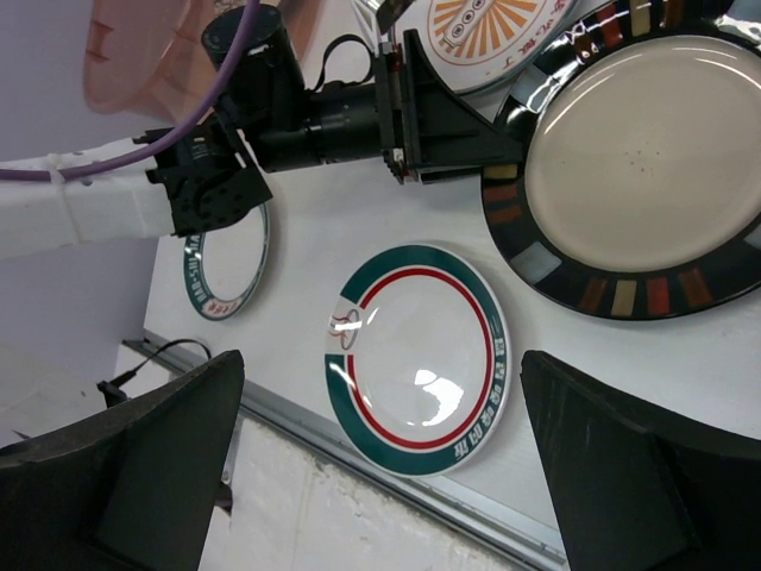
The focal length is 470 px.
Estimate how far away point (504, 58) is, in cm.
38.6
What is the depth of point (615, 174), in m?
0.325
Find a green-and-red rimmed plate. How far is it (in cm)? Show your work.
Location: (416, 345)
Edge pixels: (417, 245), (417, 476)
Apparent size = 476 - 245 = 231 px
Physical size ≈ 19.2 cm
Distance from the camera = focal length × physical size / apparent size = 470 × 19.2 / 231 = 39.1 cm
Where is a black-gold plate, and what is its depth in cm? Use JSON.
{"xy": [642, 167], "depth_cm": 31.4}
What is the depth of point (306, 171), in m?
0.546
